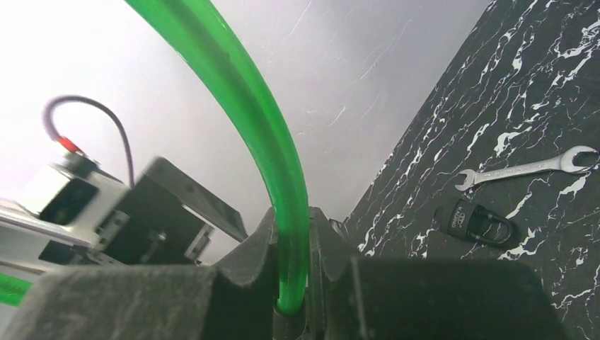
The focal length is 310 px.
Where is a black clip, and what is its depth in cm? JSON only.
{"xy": [461, 216], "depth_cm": 43.6}
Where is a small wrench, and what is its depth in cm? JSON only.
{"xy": [561, 163], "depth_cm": 36.0}
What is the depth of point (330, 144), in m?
0.769
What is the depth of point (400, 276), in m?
0.033
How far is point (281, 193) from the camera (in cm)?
9.6
